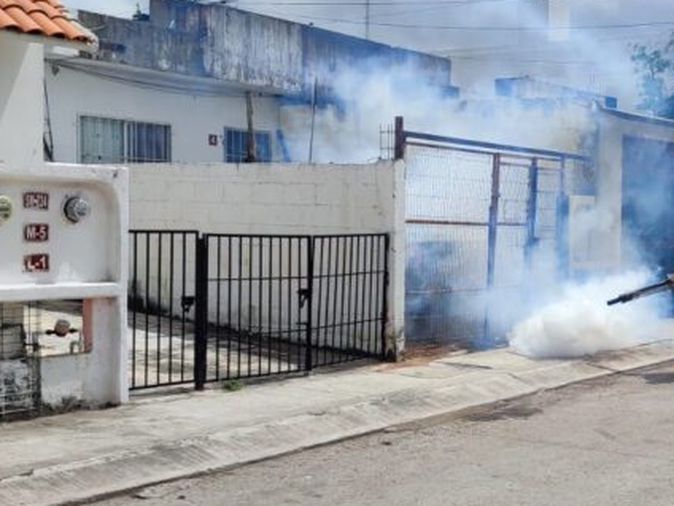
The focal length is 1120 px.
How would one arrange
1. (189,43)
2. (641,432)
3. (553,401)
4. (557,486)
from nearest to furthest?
(557,486)
(641,432)
(553,401)
(189,43)

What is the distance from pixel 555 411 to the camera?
9976 mm

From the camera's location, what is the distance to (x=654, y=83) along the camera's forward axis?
2630cm

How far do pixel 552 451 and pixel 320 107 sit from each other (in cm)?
1550

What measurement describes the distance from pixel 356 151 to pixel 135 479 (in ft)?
50.2

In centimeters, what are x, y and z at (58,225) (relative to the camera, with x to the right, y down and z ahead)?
(-213, -21, 923)

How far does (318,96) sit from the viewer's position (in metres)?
23.0

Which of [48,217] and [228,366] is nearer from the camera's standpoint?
[48,217]

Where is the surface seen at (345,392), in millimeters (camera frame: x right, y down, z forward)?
(93, 1298, 10569)

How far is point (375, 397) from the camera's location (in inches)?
404

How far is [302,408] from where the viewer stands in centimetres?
975

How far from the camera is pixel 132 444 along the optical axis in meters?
8.21

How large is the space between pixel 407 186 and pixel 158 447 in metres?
5.57

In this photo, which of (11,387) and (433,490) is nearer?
(433,490)

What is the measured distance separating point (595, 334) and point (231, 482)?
708 cm

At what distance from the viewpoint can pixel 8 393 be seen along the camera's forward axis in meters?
9.00

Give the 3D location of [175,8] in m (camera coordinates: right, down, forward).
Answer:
(-3.12, -4.83, 23.21)

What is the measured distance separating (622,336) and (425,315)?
2703mm

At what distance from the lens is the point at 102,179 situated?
30.9 feet

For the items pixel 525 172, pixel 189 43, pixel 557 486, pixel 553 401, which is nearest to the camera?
pixel 557 486

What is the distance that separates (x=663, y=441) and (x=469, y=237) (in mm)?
5852

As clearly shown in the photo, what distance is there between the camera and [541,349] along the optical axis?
13.2m
